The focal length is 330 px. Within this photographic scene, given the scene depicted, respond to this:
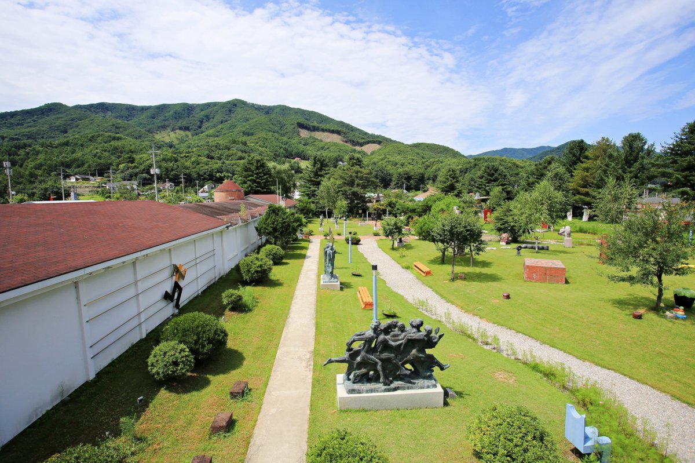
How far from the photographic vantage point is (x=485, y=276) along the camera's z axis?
22672 millimetres

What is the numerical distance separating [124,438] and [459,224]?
795 inches

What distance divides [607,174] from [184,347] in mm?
64433

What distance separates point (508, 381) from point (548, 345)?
4526mm

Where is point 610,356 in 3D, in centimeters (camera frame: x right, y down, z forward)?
(949, 452, 1182)

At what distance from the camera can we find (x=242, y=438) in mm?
6867

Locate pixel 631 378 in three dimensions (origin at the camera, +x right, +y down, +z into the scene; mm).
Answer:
(9116, 4702, 10500)

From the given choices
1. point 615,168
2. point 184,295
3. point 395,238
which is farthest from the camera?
point 615,168

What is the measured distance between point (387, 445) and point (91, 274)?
836 cm

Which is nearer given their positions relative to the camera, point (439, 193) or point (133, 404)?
point (133, 404)

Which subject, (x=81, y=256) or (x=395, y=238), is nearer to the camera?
(x=81, y=256)

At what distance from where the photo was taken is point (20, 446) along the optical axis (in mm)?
6078

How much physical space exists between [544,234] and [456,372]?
4122 centimetres

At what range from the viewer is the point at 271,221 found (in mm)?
26703

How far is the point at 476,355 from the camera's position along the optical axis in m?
11.5

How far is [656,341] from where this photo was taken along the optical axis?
1285 cm

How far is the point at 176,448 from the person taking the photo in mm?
6465

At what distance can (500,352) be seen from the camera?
1223 centimetres

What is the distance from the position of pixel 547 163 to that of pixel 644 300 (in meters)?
60.3

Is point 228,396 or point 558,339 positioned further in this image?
point 558,339

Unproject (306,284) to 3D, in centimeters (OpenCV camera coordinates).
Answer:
(-251, 324, 2011)

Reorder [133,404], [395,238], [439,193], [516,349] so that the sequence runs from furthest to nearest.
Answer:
[439,193] → [395,238] → [516,349] → [133,404]

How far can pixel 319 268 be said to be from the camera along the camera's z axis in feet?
80.2
